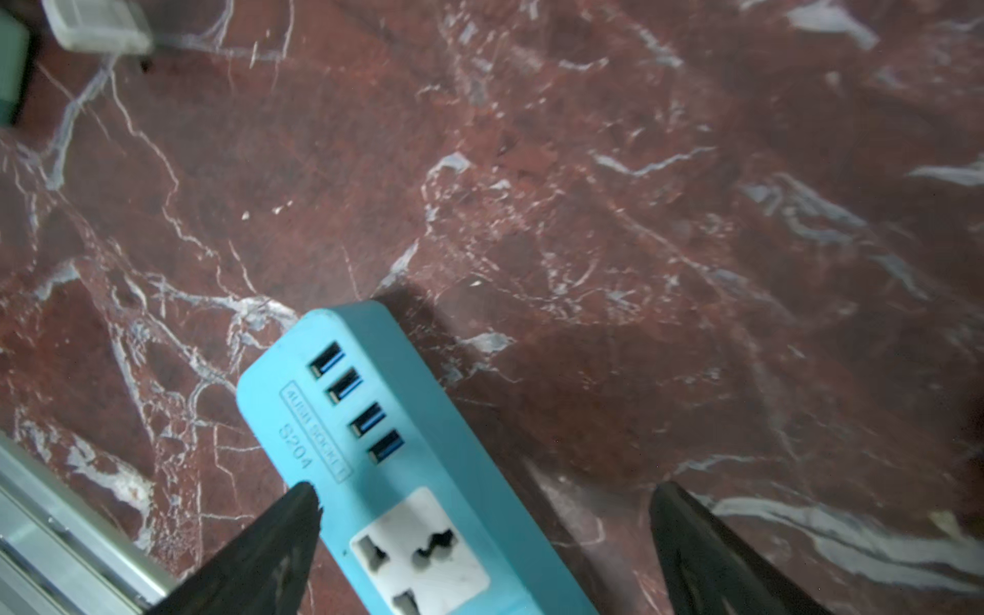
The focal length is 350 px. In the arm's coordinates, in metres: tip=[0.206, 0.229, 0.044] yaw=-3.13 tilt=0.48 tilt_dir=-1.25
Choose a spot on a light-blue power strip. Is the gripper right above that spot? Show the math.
Light-blue power strip: pixel (432, 536)
Spot straight below the gripper: (500, 444)
Offset right in the picture ≈ -0.019 m
Offset up in the picture ≈ -0.020 m
Picture right, in the arm's axes = (cos(yaw), sin(yaw)) = (cos(-3.13), sin(-3.13)) = (-1.000, -0.012)
Picture up, in the arm's axes = (-sin(yaw), cos(yaw)) = (0.012, -1.000)
Move = offset right · picture right + offset up · picture up = -0.019 · (-1.000, -0.012) + (-0.020) · (0.012, -1.000) = (0.019, 0.020) m
New position = tip + move = (0.206, 0.229) + (0.019, 0.020) = (0.225, 0.249) m
Length of the move = √(0.019² + 0.020²) = 0.028 m
Lined up (within 0.02 m)? 0.028 ≥ 0.02, so no
